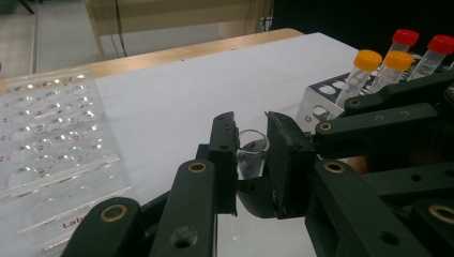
> If the robot was trying to centre the test tube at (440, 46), did its aim overshoot to the left?
Yes
> Always grabbing the rightmost remaining item in view, which of the test tube or the orange cap at (367, 60) gets picked second?
The orange cap
